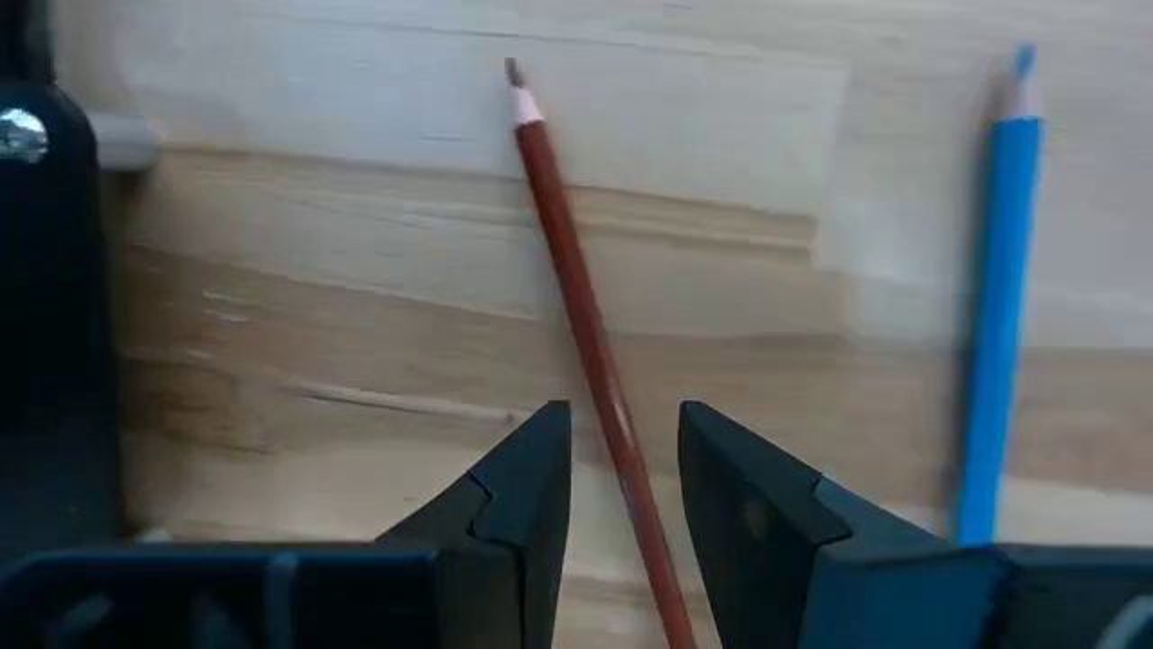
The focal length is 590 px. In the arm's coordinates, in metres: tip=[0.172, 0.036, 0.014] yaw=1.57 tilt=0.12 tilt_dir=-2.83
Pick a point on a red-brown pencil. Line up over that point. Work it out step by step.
Red-brown pencil: pixel (581, 309)
Spot straight below the gripper: (627, 374)
Offset right in the picture ≈ -0.011 m
Offset up in the picture ≈ 0.017 m
Picture right, in the arm's axes = (cos(yaw), sin(yaw)) = (cos(1.57), sin(1.57)) = (0.001, 1.000)
Picture up, in the arm's axes = (-sin(yaw), cos(yaw)) = (-1.000, 0.001)
Move = offset right × picture right + offset up × picture up = -0.011 × (0.001, 1.000) + 0.017 × (-1.000, 0.001) = (-0.017, -0.011) m
Target = tip + move = (0.172, 0.036) + (-0.017, -0.011) = (0.155, 0.025) m
Length of the move = √((-0.017)² + (-0.011)²) = 0.02025 m
Lined up before the move (within 0.02 m)? 0.02025 ≥ 0.02, so no
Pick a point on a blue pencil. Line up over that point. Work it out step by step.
Blue pencil: pixel (995, 271)
Spot straight below the gripper: (627, 374)
Offset right in the picture ≈ 0.081 m
Offset up in the picture ≈ 0.027 m
Picture right, in the arm's axes = (cos(yaw), sin(yaw)) = (cos(1.57), sin(1.57)) = (0.001, 1.000)
Picture up, in the arm's axes = (-sin(yaw), cos(yaw)) = (-1.000, 0.001)
Move = offset right × picture right + offset up × picture up = 0.081 × (0.001, 1.000) + 0.027 × (-1.000, 0.001) = (-0.027, 0.081) m
Target = tip + move = (0.172, 0.036) + (-0.027, 0.081) = (0.145, 0.117) m
Length of the move = √((-0.027)² + 0.081²) = 0.085 m
Lined up before the move (within 0.02 m)? 0.085 ≥ 0.02, so no
